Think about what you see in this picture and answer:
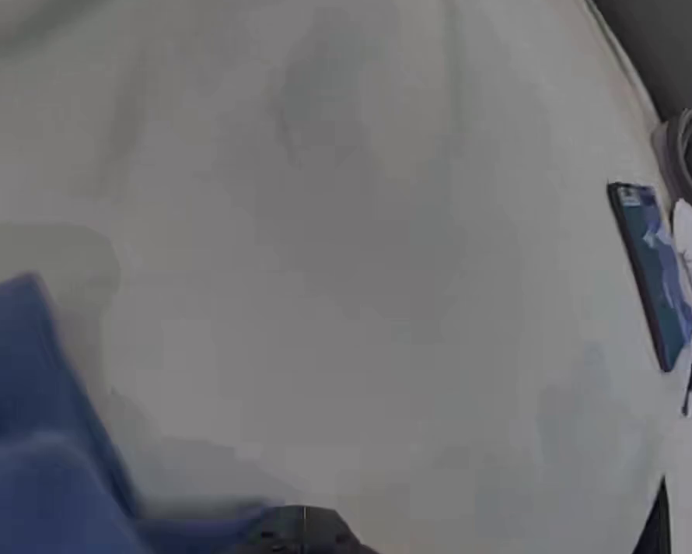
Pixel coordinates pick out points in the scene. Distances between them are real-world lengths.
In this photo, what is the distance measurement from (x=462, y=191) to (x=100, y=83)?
0.442 ft

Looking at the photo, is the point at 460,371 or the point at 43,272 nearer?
the point at 43,272

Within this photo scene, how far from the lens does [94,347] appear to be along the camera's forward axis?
0.084m

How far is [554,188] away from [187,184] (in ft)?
0.664

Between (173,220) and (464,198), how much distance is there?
11.7 centimetres

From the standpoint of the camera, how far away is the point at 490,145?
0.199 m

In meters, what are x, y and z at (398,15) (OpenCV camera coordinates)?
(0.026, -0.123, 0.186)

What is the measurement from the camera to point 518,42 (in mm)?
269

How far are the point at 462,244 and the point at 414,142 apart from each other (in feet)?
0.140

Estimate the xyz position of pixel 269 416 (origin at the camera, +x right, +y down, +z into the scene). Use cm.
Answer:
(-1.9, 3.4, 10.4)

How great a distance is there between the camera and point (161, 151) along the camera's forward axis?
103mm

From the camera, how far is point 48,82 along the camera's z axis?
8.9 cm

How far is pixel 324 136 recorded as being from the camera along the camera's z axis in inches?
5.39

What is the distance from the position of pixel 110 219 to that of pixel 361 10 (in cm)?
14.2

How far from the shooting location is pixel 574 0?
463mm

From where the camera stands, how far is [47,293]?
0.264 ft

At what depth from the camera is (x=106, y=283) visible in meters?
0.089

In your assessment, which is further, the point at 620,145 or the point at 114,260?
the point at 620,145

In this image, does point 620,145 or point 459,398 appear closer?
point 459,398

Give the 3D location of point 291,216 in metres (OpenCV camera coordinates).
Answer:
(-0.015, -0.017, 0.122)

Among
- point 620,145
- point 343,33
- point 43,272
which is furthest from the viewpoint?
point 620,145

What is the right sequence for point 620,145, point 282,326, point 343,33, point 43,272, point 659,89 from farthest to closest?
point 659,89, point 620,145, point 343,33, point 282,326, point 43,272
